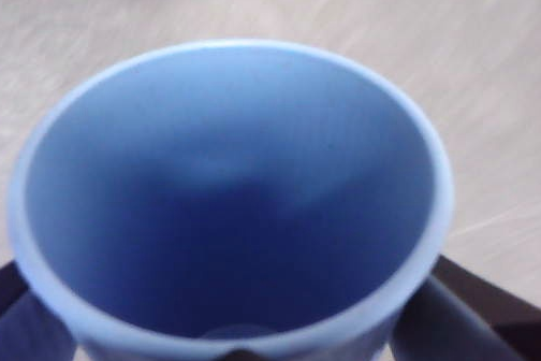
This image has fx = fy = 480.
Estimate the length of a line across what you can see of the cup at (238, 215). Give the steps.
True size ~ 6.7 cm
Opposite edges: (10, 215), (450, 215)
Apparent size = 450 - 10 = 440 px
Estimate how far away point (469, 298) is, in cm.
7.8
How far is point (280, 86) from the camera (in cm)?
11.1
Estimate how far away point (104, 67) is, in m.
0.22
